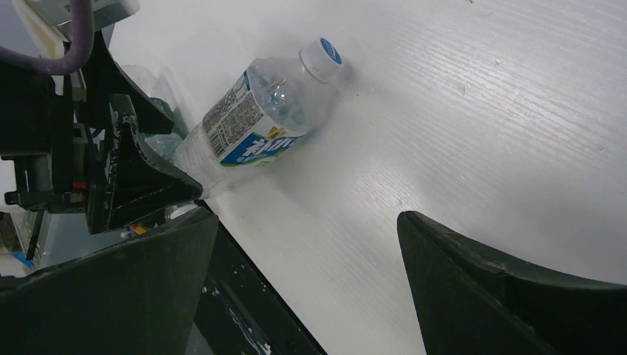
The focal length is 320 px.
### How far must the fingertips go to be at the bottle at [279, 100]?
~5.3 inches

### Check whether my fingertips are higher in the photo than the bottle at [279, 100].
no

